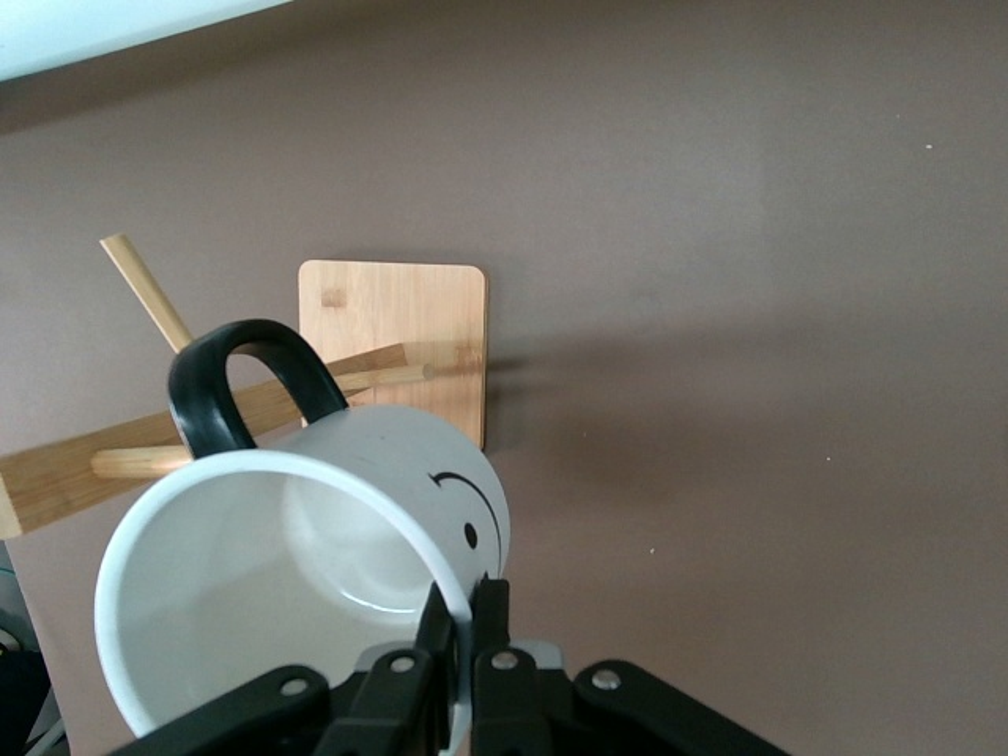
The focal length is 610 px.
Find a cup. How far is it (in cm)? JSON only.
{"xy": [292, 552], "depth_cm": 22.1}
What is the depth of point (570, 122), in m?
0.454
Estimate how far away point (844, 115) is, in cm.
41.7
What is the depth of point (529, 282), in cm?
48.1
